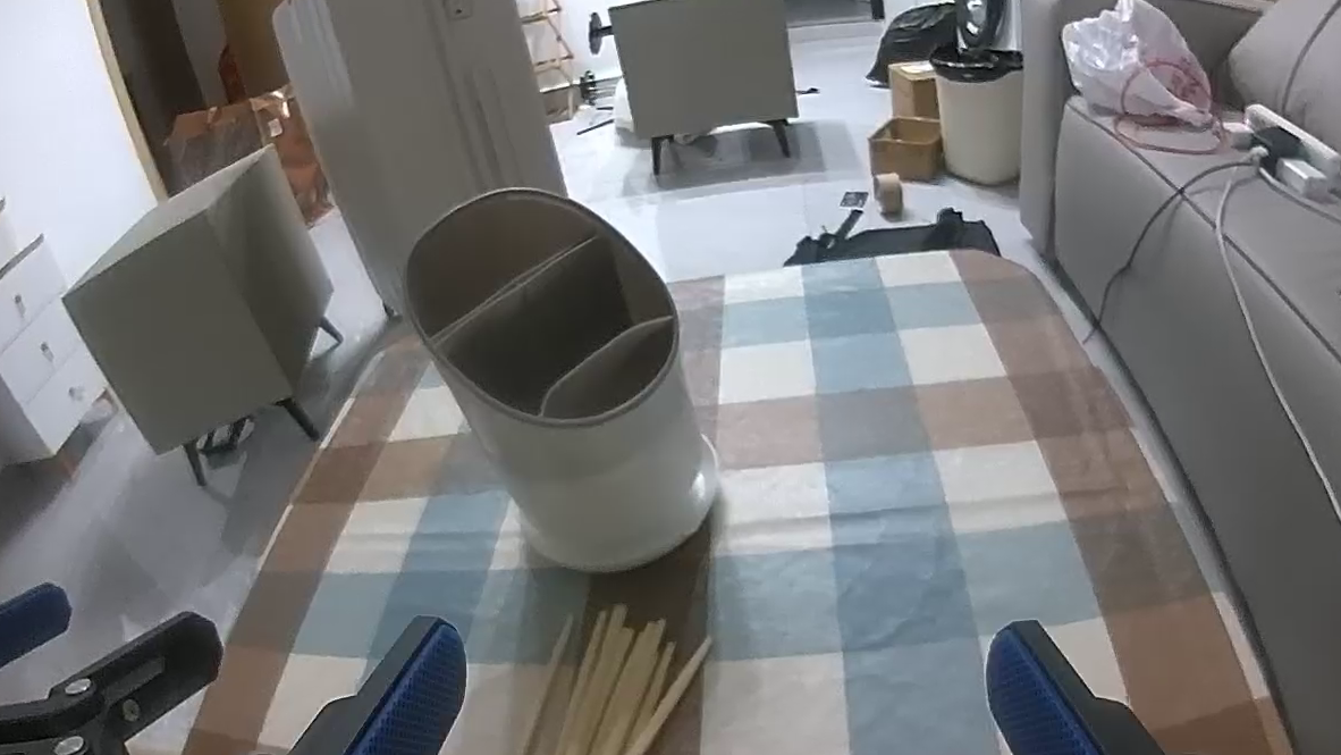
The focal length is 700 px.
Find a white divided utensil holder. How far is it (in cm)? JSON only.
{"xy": [550, 326], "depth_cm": 32.9}
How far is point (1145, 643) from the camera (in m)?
0.27
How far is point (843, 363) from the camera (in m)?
0.47
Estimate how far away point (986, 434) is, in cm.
39.5
